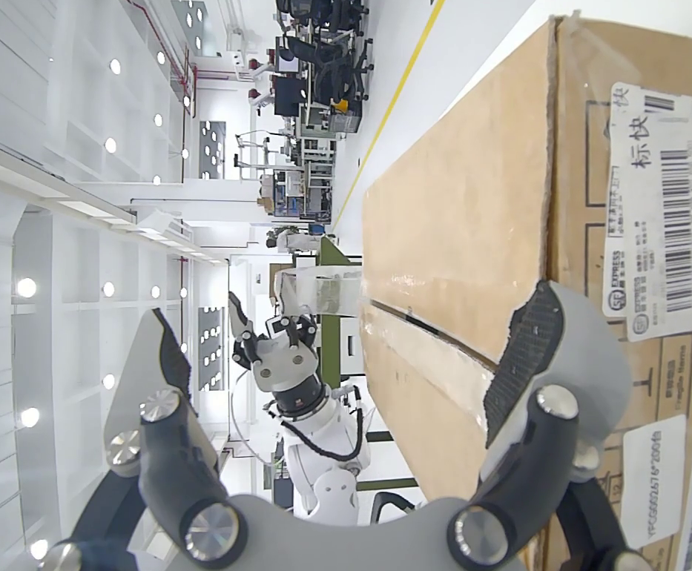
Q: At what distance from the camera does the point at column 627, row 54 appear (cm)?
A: 10.0 cm
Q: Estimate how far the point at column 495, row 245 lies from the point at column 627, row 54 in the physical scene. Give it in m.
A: 0.072 m
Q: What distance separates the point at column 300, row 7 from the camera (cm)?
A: 348.5 cm
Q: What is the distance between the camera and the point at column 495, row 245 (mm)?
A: 130 mm
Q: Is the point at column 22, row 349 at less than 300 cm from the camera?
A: No
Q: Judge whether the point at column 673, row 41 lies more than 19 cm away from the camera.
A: No
